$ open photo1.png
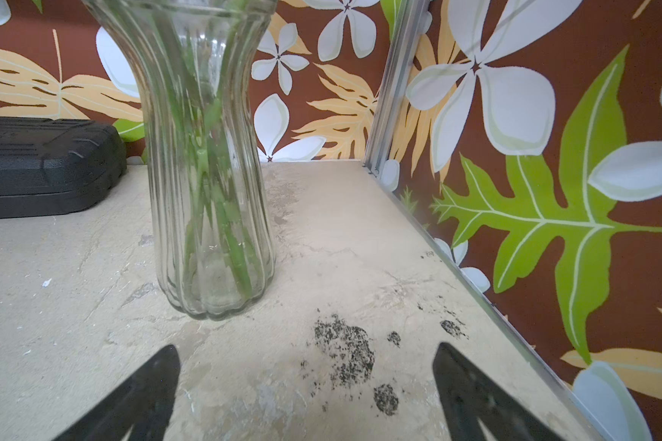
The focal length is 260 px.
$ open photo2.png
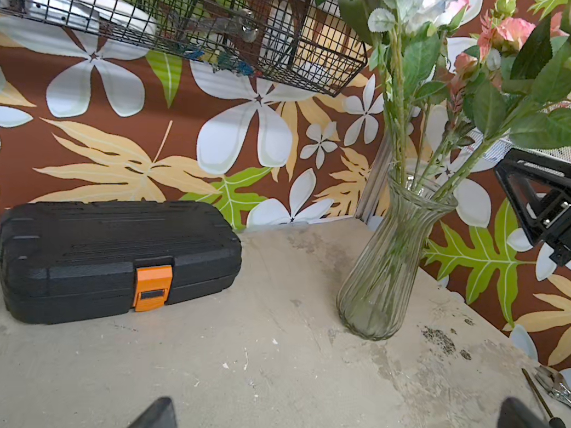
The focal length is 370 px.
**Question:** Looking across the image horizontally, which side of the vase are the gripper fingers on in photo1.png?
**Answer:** Right

